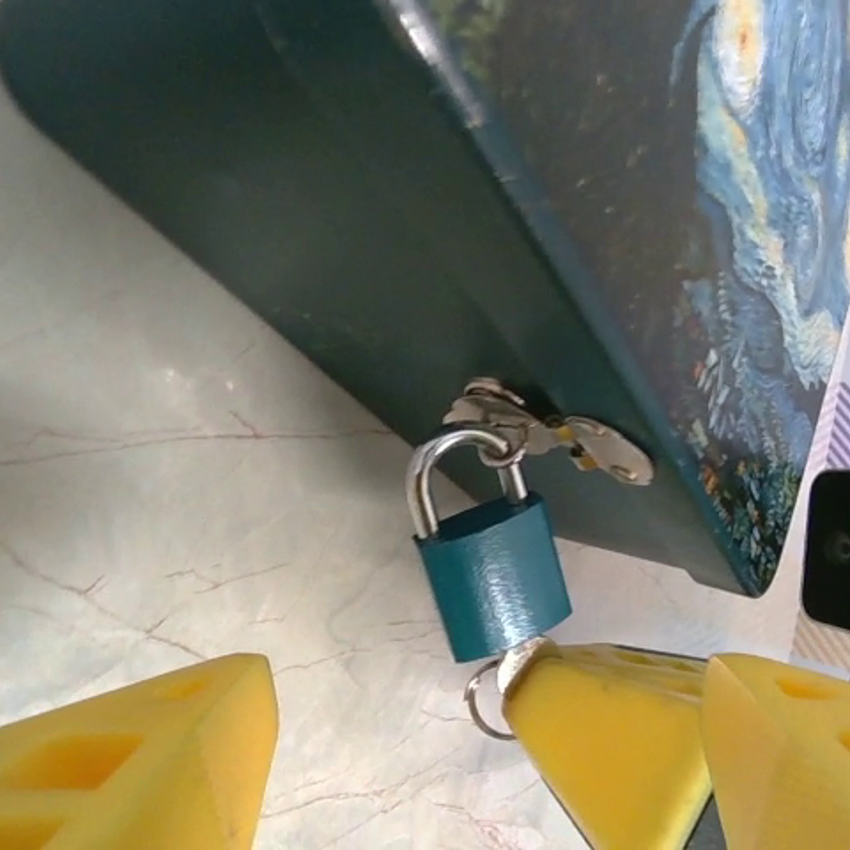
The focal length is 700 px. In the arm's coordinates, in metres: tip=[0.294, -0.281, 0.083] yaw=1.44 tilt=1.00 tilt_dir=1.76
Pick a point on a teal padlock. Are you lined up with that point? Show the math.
Teal padlock: pixel (489, 574)
Going straight down, the gripper lands at: (201, 583)
Gap right in the picture: about 0.024 m
Gap up in the picture: about 0.005 m
Picture right, in the arm's axes = (cos(yaw), sin(yaw)) = (cos(1.44), sin(1.44)) = (0.130, 0.991)
Picture up, in the arm's axes = (-sin(yaw), cos(yaw)) = (-0.991, 0.130)
Move = gap right * picture right + gap up * picture up = 0.024 * (0.130, 0.991) + 0.005 * (-0.991, 0.130) = (-0.002, 0.024) m
New position = tip + move = (0.294, -0.281) + (-0.002, 0.024) = (0.292, -0.257) m
Distance to move = sqrt((-0.002)^2 + 0.024^2) = 0.024 m
Lined up (within 0.02 m)? 0.024 >= 0.02, so no
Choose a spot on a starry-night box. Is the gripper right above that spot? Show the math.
Starry-night box: pixel (634, 232)
Going straight down, the gripper lands at: (201, 583)
Gap right in the picture: about 0.013 m
Gap up in the picture: about 0.059 m
Picture right, in the arm's axes = (cos(yaw), sin(yaw)) = (cos(1.44), sin(1.44)) = (0.130, 0.991)
Picture up, in the arm's axes = (-sin(yaw), cos(yaw)) = (-0.991, 0.130)
Move = gap right * picture right + gap up * picture up = 0.013 * (0.130, 0.991) + 0.059 * (-0.991, 0.130) = (-0.057, 0.021) m
New position = tip + move = (0.294, -0.281) + (-0.057, 0.021) = (0.237, -0.260) m
Distance to move = sqrt((-0.057)^2 + 0.021^2) = 0.061 m
Lined up (within 0.02 m)? 0.061 >= 0.02, so no
